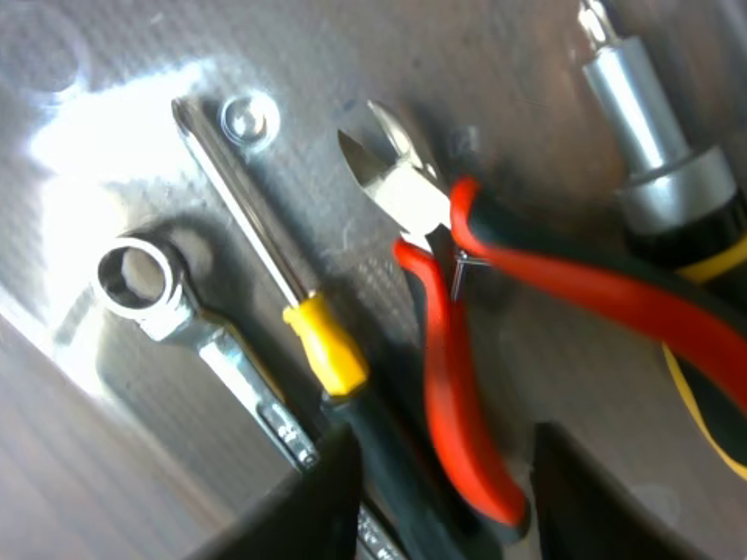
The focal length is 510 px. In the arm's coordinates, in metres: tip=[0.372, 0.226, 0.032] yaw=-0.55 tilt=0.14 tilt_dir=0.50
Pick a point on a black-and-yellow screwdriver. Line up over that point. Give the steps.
Black-and-yellow screwdriver: at (693, 232)
Spot straight below the gripper: (436, 378)
Error right in the picture ≈ 0.054 m
Error up in the picture ≈ 0.039 m
Picture right, in the arm's axes = (cos(yaw), sin(yaw)) = (cos(-0.55), sin(-0.55)) = (0.853, -0.523)
Picture up, in the arm's axes = (-sin(yaw), cos(yaw)) = (0.523, 0.853)
Move = error right · picture right + error up · picture up = 0.054 · (0.853, -0.523) + 0.039 · (0.523, 0.853) = (0.066, 0.005) m
Target = tip + move = (0.372, 0.226) + (0.066, 0.005) = (0.438, 0.231) m
Distance to move = √(0.066² + 0.005²) = 0.066 m
Lined up already (within 0.02 m)? 0.066 ≥ 0.02, so no
